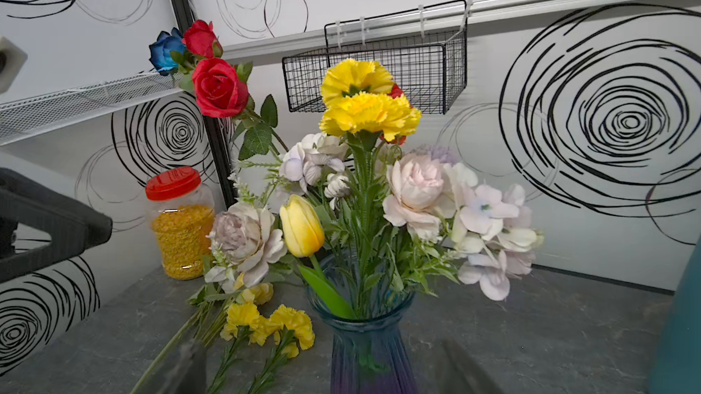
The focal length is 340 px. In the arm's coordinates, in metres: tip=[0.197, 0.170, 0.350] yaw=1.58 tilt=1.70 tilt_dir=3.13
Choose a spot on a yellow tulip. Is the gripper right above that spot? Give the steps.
Yellow tulip: pixel (304, 238)
Spot straight below the gripper: below the image
Error right in the image ≈ -0.022 m
Error up in the image ≈ 0.162 m
Image right, in the arm's axes = (cos(yaw), sin(yaw)) = (cos(1.58), sin(1.58)) = (-0.009, 1.000)
Image up, in the arm's axes = (-sin(yaw), cos(yaw)) = (-1.000, -0.009)
Move = error right × image right + error up × image up = -0.022 × (-0.009, 1.000) + 0.162 × (-1.000, -0.009) = (-0.162, -0.023) m
Goal = tip + move = (0.197, 0.170) + (-0.162, -0.023) = (0.035, 0.147) m
Distance to move = √((-0.162)² + (-0.023)²) = 0.164 m
Lined up (within 0.02 m)? 0.164 ≥ 0.02, so no
